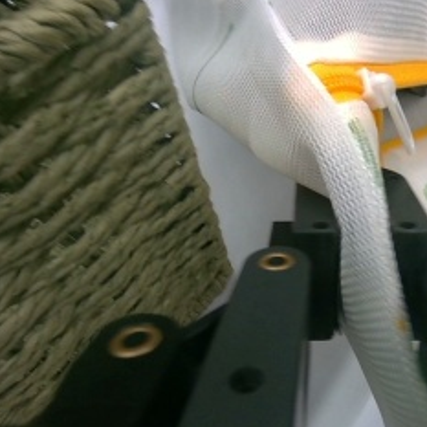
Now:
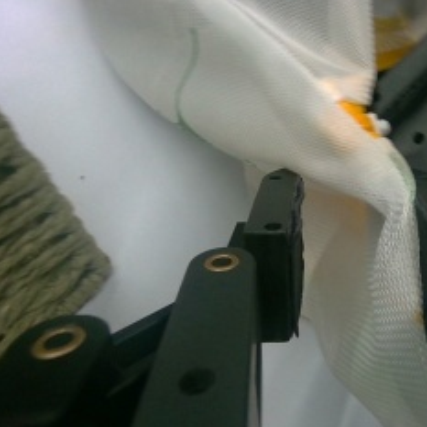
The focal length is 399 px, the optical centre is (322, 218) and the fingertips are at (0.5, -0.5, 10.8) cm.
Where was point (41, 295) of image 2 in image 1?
[187, 293]
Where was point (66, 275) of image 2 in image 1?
[206, 276]
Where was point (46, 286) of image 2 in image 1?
[192, 285]
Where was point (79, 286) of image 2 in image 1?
[211, 286]
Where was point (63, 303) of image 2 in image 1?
[200, 300]
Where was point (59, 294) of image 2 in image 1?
[198, 292]
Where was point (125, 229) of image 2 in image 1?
[241, 238]
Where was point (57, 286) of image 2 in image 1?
[198, 285]
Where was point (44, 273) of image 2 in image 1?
[192, 274]
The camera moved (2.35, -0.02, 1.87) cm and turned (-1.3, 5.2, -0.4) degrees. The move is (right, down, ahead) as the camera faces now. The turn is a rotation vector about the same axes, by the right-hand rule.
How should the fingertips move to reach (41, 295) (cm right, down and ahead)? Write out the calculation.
Match in image 1: (187, 293)
Lens distortion: small
Corrected for the turn = (187, 293) rotated by (1.3, -5.2, 0.4) degrees = (145, 285)
Disparity in x = 145 - 41 = 104 px
Pixels from centre = 145 - 322 = -177 px
Depth = (focal length * move right - pixels from centre * move ahead) / disparity = (399 * 2.35 - (-177) * 1.87) / 104 = (937.65 - (-330.99)) / 104 = 1268.64 / 104 = 12.2 cm
Right of the camera = (x - centre x) * depth / focal length = (41 - 322) * 12.2 / 399 = -8.6 cm
Down from the camera = (y - centre y) * depth / focal length = (295 - 218) * 12.2 / 399 = 2.4 cm
Offset = (right, down, depth) - fingertips = (-8.6, 2.4, 12.2) - (0.5, -0.5, 10.8) = (-9.1, 2.9, 1.4) cm
Between the fingers? no
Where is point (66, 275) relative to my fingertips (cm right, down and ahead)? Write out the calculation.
Match in image 1: (206, 276)
Lens distortion: small
Corrected for the turn = (206, 276) rotated by (1.3, -5.2, 0.4) degrees = (166, 267)
Disparity in x = 166 - 66 = 100 px
Pixels from centre = 166 - 322 = -156 px
Depth = (focal length * move right - pixels from centre * move ahead) / disparity = (399 * 2.35 - (-156) * 1.87) / 100 = (937.65 - (-291.72)) / 100 = 1229.37 / 100 = 12.3 cm
Right of the camera = (x - centre x) * depth / focal length = (66 - 322) * 12.3 / 399 = -7.9 cm
Down from the camera = (y - centre y) * depth / focal length = (275 - 218) * 12.3 / 399 = 1.8 cm
Offset = (right, down, depth) - fingertips = (-7.9, 1.8, 12.3) - (0.5, -0.5, 10.8) = (-8.4, 2.3, 1.5) cm
Between the fingers? no
